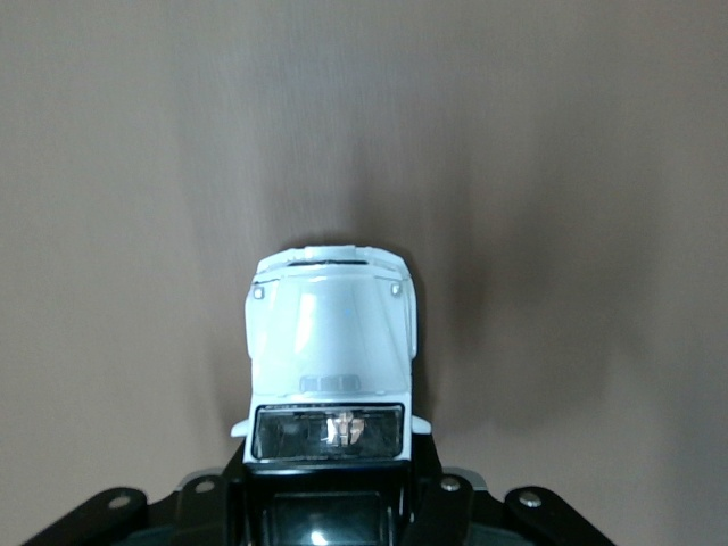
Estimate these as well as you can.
The spot at 55,413 or the white jeep toy at pixel 329,341, farther from camera?

The spot at 55,413 is deeper.

Estimate the distance between the camera and the spot at 72,46.

I'd say 140 millimetres.

How far from the camera would you say the spot at 621,399 is?

The depth is 155 millimetres.

How far from the camera would you say the spot at 637,414 is?

Close to 156 millimetres.

How far from the camera would you say the spot at 644,402 is?

Roughly 155 millimetres from the viewpoint.

